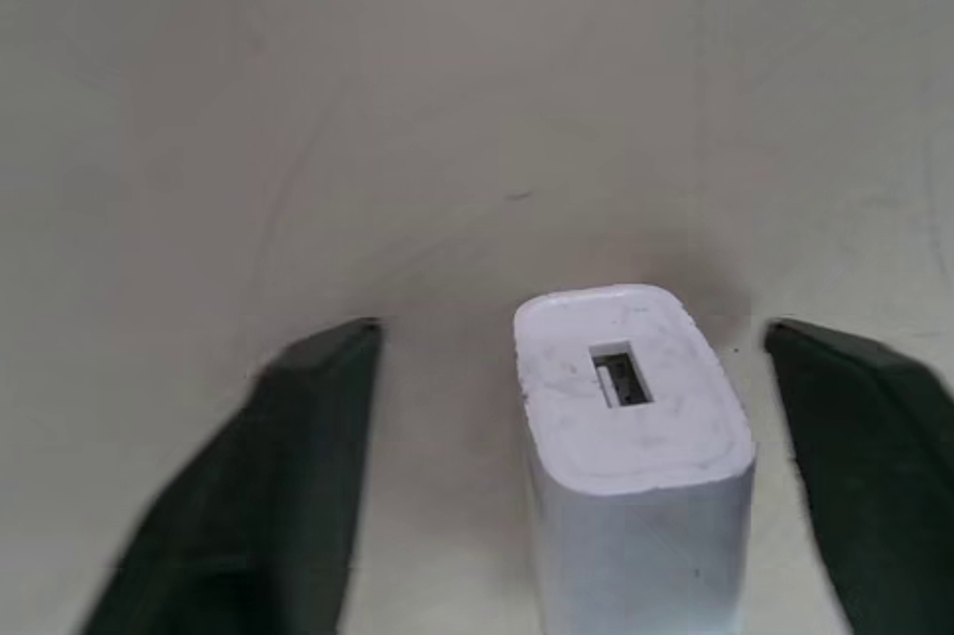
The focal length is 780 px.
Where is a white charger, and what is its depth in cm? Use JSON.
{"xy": [631, 503], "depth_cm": 8.0}
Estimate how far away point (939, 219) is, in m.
0.11
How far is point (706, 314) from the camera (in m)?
0.11
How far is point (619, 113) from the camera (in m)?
0.09
